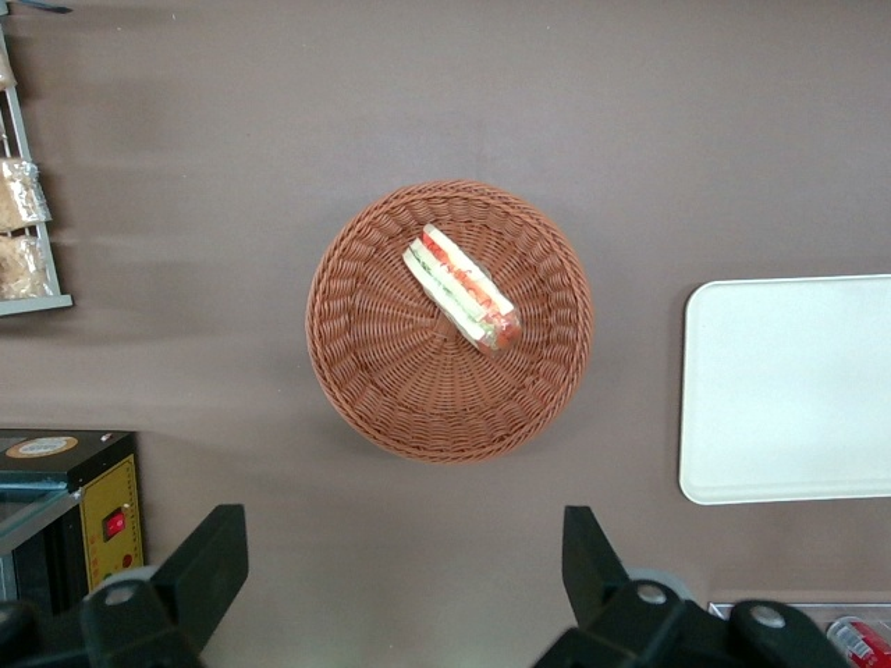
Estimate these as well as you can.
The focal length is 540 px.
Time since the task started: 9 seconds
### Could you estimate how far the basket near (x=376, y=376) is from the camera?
23.7in

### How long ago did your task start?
Your task started 9 seconds ago.

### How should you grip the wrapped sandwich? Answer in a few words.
Gently, without squashing it.

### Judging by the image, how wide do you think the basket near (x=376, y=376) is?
11.5in

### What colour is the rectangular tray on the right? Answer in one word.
White

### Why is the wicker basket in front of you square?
The wicker basket isn't square; it's round.

